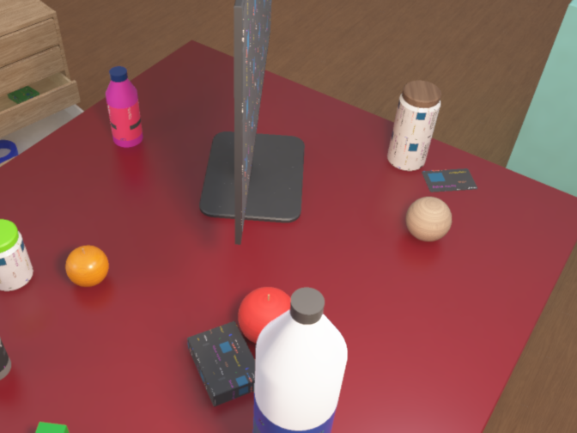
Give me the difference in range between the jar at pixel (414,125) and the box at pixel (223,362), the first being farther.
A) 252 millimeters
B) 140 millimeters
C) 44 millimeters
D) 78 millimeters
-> A)
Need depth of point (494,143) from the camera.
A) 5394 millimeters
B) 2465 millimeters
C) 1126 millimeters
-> B)
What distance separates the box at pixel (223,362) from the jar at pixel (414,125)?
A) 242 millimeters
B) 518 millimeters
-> B)
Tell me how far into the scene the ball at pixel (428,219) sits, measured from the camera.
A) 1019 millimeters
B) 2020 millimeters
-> A)
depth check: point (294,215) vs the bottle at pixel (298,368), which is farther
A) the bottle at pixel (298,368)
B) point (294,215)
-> B)
